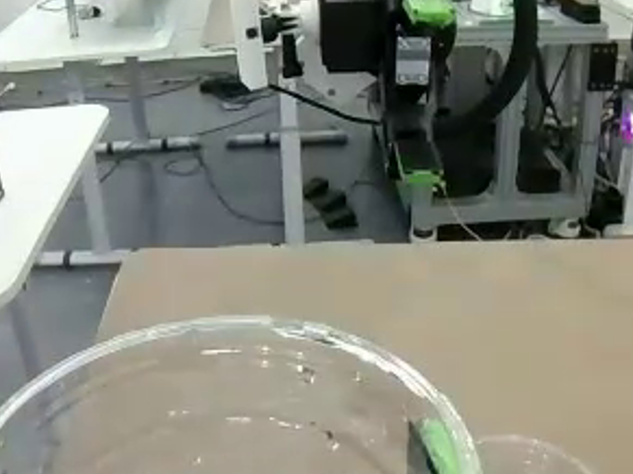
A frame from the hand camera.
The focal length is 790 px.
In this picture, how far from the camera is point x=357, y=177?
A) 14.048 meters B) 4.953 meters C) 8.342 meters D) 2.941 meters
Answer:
D
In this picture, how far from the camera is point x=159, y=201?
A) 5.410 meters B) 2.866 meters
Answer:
B
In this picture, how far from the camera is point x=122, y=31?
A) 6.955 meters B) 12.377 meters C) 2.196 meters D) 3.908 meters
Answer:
C
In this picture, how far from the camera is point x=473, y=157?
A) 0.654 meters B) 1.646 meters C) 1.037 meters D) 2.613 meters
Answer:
D
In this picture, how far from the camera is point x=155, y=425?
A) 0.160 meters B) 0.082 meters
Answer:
A
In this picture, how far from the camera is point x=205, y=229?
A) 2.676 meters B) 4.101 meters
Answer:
A
